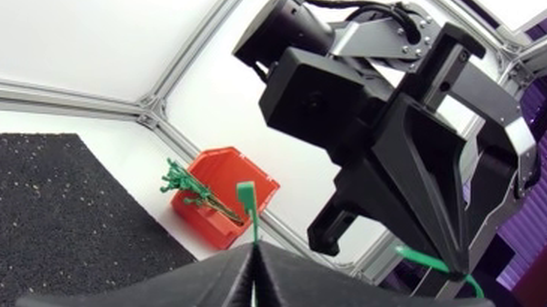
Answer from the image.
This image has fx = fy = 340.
[INFO] pixel column 243, row 24 distance to camera: 87 cm.
[INFO] farther-by pixel column 204, row 117 vs pixel column 32, row 246: 62 cm.
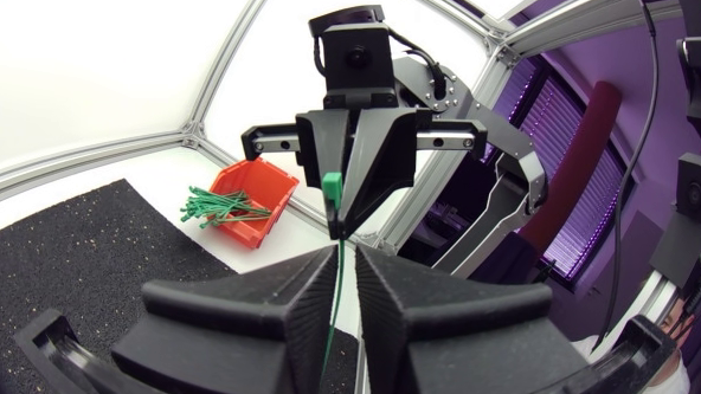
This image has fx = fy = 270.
[INFO] pixel column 137, row 249 distance to camera: 33 cm.
[INFO] farther-by pixel column 533, row 256 vs pixel column 499, row 72: 38 cm.
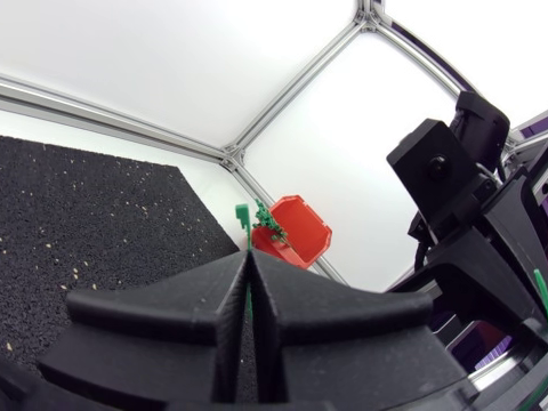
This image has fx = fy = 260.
[INFO] pixel column 184, row 291 distance to camera: 5 cm.
[INFO] farther-by pixel column 328, row 27 vs pixel column 162, row 268: 41 cm.
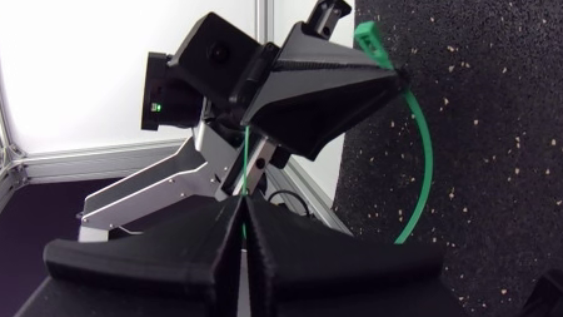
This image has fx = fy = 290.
[INFO] pixel column 477, row 206 distance to camera: 22 cm.
